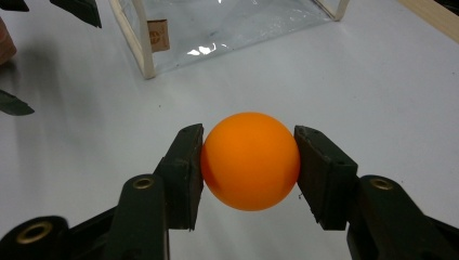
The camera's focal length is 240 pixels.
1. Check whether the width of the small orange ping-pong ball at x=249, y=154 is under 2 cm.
no
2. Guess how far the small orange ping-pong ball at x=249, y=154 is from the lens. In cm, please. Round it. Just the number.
8
